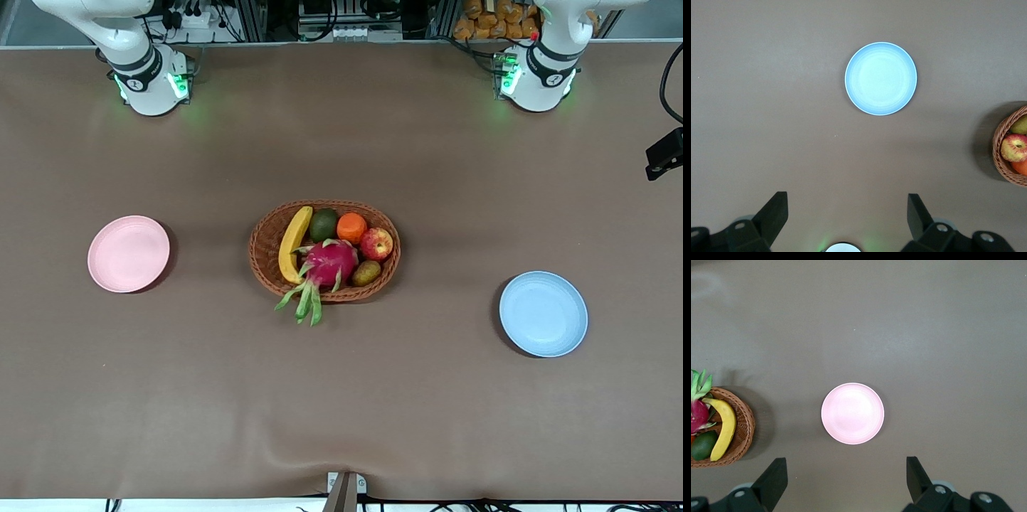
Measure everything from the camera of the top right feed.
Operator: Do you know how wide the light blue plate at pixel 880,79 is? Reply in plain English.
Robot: 20.3 centimeters
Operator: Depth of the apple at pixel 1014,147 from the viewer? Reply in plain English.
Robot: About 52.1 centimeters from the camera.
